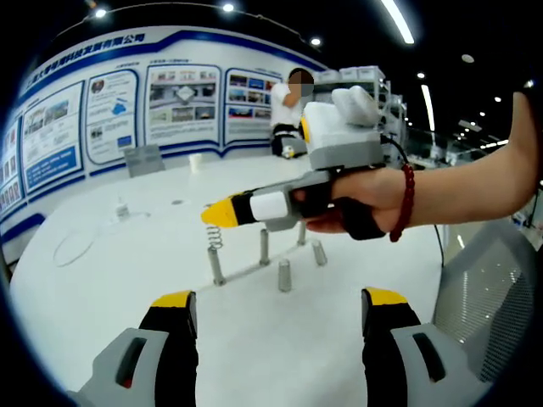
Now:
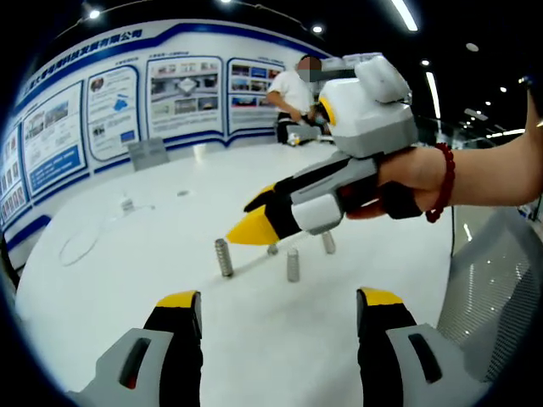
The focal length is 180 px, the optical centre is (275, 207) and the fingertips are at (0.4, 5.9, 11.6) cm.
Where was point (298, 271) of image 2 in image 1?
[290, 281]
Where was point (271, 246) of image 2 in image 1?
[264, 257]
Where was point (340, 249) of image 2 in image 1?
[332, 262]
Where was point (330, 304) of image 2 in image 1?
[322, 312]
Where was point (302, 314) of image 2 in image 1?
[295, 320]
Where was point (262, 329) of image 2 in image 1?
[255, 334]
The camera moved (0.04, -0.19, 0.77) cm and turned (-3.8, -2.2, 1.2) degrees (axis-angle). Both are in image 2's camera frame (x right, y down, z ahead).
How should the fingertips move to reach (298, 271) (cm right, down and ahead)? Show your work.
Same point in image 1: (290, 281)
Lens distortion: small
With the camera's turn undone = (290, 281) rotated by (3.8, 2.2, -1.2) degrees = (298, 267)
Disparity in y = 267 - 271 = -4 px, too small to triangulate
Estimated depth ≈ 22.9 cm
Right of the camera ≈ 3.1 cm
Down from the camera ≈ 8.5 cm
Offset = (right, down, depth) - fingertips = (3.1, 8.5, 22.9) - (0.4, 5.9, 11.6) = (2.7, 2.6, 11.3) cm
Between the fingers? no
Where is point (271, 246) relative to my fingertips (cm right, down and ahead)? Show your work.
Same point in image 1: (264, 257)
Lens distortion: small
With the camera's turn undone = (264, 257) rotated by (3.8, 2.2, -1.2) degrees = (272, 244)
Disparity in y = 244 - 246 = -2 px, too small to triangulate
Estimated depth ≈ 25.4 cm
Right of the camera = (x - centre x) * depth / focal length = (271 - 275) * 25.4 / 180 = -0.6 cm
Down from the camera = (y - centre y) * depth / focal length = (246 - 207) * 25.4 / 180 = 5.5 cm
Offset = (right, down, depth) - fingertips = (-0.6, 5.5, 25.4) - (0.4, 5.9, 11.6) = (-1.0, -0.4, 13.8) cm
Between the fingers? no
